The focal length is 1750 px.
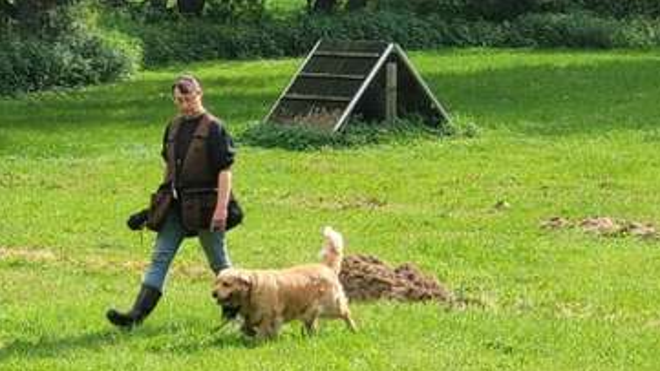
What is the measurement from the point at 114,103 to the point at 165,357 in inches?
1027

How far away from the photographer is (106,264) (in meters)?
18.8

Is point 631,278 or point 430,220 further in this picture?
point 430,220

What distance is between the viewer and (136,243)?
20.2m

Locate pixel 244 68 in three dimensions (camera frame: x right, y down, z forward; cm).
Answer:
(-244, -333, 4981)

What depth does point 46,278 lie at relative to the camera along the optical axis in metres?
17.8

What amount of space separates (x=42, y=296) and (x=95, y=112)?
2067cm

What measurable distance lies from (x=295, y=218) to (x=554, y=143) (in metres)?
9.23

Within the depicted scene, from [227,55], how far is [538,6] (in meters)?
12.5

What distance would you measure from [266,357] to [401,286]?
3.08m

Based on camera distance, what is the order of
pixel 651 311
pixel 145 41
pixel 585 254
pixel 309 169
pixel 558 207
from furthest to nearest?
pixel 145 41, pixel 309 169, pixel 558 207, pixel 585 254, pixel 651 311

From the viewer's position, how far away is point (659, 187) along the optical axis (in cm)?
2439

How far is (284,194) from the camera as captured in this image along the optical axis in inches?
957

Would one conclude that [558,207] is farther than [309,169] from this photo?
No

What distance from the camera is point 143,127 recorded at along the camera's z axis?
3362cm

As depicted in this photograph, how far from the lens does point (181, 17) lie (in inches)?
2195

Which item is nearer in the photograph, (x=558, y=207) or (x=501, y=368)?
(x=501, y=368)

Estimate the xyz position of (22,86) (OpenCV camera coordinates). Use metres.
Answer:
(-7.32, -2.36, 41.91)

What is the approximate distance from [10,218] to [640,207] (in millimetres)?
8102

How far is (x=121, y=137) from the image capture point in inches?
1245

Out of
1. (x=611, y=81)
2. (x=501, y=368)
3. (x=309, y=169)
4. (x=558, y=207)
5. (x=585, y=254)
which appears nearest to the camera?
(x=501, y=368)

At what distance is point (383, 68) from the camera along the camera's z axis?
30693 mm

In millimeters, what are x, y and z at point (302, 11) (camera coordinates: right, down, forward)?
(-958, -6072, 61069)
